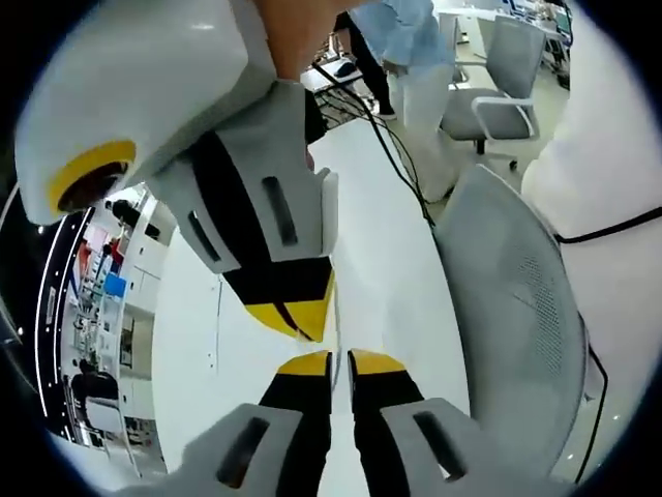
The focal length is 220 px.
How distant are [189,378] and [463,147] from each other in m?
1.984

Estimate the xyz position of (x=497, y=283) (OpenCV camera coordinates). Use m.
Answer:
(0.226, 0.048, 0.245)

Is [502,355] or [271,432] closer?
[271,432]

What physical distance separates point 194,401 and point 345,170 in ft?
2.693

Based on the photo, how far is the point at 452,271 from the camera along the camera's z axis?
340 mm

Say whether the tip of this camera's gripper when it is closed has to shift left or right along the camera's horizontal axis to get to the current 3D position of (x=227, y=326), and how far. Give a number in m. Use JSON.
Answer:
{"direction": "left", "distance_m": 0.286}

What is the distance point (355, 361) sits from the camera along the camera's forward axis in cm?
8.8

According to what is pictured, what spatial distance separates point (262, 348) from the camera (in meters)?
0.427

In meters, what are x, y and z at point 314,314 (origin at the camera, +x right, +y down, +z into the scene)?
(-0.012, 0.035, 0.116)

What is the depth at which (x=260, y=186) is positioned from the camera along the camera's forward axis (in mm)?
71

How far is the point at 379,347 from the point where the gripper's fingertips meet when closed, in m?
0.247

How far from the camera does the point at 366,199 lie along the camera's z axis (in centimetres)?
47.5

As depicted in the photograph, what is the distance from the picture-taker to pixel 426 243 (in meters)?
0.373

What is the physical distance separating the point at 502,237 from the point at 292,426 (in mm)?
296

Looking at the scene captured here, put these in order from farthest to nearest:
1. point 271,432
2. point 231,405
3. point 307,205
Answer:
point 231,405 → point 307,205 → point 271,432

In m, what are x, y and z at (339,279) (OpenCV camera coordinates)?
(0.006, 0.058, 0.421)

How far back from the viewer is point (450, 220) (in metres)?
0.320

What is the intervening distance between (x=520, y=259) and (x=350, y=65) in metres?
0.757

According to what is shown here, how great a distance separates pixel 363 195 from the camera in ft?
1.593

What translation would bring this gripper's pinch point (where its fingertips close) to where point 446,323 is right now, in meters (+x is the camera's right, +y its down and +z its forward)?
(0.176, 0.067, 0.177)

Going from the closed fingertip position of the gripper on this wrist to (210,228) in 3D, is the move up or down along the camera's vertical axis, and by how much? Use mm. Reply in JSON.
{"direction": "up", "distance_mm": 59}

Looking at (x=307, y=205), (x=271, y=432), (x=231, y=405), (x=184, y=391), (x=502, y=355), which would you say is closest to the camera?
(x=271, y=432)

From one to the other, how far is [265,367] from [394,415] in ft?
1.455

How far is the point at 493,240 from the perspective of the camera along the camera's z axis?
239mm

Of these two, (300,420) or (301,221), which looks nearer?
(300,420)

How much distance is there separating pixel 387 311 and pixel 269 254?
0.303 metres

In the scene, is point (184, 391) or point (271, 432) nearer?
point (271, 432)
